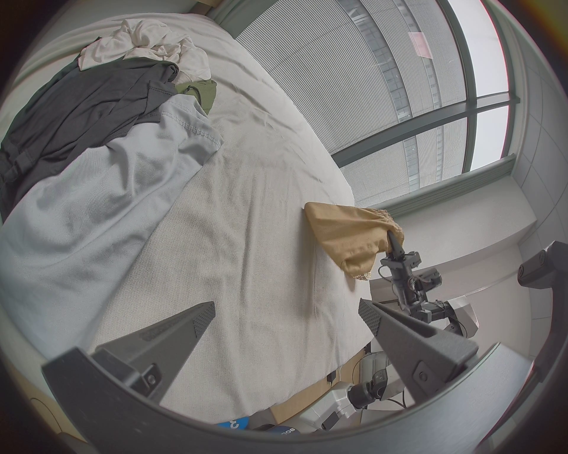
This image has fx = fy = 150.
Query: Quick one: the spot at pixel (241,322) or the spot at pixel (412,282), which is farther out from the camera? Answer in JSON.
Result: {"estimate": "spot at pixel (412,282)"}
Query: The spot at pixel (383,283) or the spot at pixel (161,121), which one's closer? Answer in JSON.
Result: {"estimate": "spot at pixel (161,121)"}
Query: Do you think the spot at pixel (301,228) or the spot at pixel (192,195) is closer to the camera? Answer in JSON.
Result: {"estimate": "spot at pixel (192,195)"}
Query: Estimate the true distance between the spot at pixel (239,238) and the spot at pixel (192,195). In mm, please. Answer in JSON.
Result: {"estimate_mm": 104}
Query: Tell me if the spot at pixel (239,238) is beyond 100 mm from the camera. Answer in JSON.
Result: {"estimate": true}
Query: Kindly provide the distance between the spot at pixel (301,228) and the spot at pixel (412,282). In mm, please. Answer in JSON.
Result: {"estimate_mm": 337}
